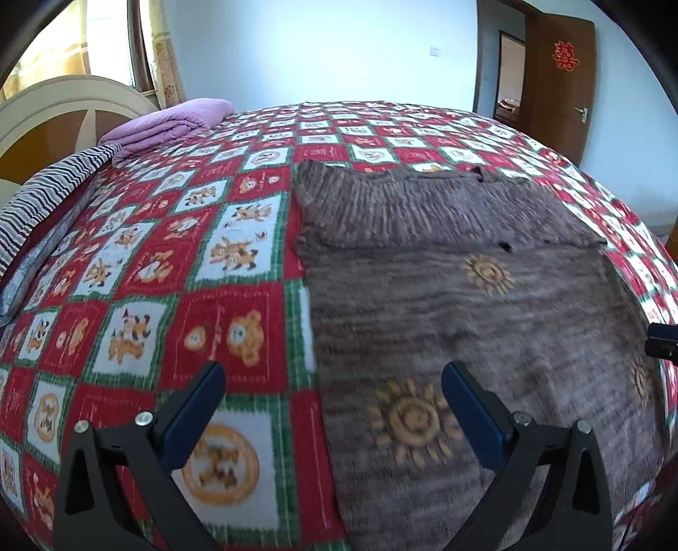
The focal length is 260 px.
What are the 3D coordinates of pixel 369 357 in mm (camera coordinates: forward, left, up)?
(158, -24, -43)

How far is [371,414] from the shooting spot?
0.132 metres

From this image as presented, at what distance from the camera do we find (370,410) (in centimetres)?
13.5

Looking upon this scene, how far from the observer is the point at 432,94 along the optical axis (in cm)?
161.7

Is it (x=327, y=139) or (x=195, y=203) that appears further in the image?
(x=327, y=139)

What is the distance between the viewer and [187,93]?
3.909 feet

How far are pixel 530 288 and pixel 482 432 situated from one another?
0.634 feet

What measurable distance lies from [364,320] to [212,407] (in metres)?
0.117

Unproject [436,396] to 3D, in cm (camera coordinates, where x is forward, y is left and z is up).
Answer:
(13.6, -6.3, -6.4)

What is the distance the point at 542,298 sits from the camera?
0.600ft

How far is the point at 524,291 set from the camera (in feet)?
0.626

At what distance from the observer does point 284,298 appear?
0.197m

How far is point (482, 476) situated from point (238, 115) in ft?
4.473

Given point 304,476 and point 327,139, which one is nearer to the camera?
point 304,476

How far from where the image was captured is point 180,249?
0.824ft

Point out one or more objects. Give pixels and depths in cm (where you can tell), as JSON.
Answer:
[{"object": "brown door", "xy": [559, 76]}, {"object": "folded purple blanket", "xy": [170, 123], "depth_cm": 66.2}, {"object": "brown knitted garment", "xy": [466, 305], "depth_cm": 18.3}, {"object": "striped cloth", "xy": [47, 191]}, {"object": "ribbed band", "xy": [415, 208]}]

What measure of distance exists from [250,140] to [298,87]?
4.801 ft

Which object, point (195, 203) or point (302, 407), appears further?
point (195, 203)
